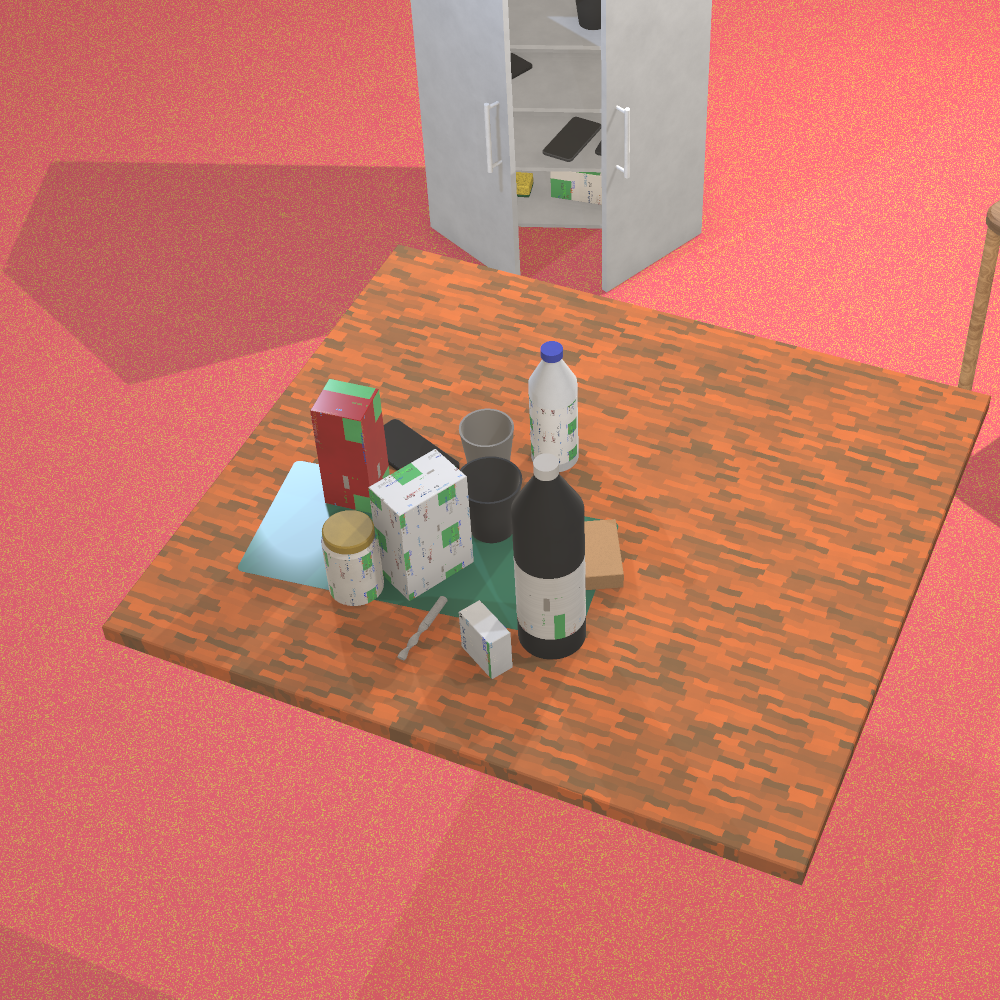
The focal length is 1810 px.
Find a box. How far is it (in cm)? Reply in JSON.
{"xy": [485, 639], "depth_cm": 224.7}
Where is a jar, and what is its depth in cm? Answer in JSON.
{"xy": [352, 558], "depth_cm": 231.5}
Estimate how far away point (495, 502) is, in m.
2.381
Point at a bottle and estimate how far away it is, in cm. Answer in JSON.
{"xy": [549, 563], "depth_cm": 217.9}
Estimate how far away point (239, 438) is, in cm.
367.6
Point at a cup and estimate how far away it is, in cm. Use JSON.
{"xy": [486, 434], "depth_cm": 253.0}
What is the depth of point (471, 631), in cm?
227.4
